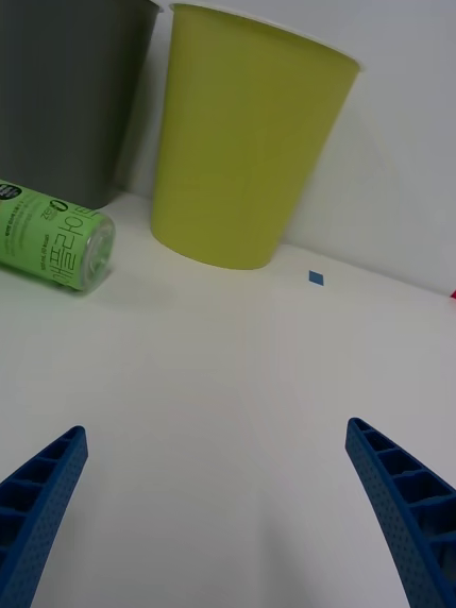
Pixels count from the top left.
Of the gray bin @ [53, 84] and the surface at [293, 516], the one in front from the camera's view is the surface at [293, 516].
Between the surface at [81, 530] and the surface at [417, 372], the nearer to the camera turns out to be the surface at [81, 530].
Measured from the camera, the surface at [183, 391] is 27.0cm away.
In this image, the depth of the light green bin @ [242, 137] is roughly 39.6cm.
Of the surface at [310, 325] and the surface at [340, 171], the one sitting further away is the surface at [340, 171].
The distance from the camera to the surface at [303, 165] is 44.1cm.
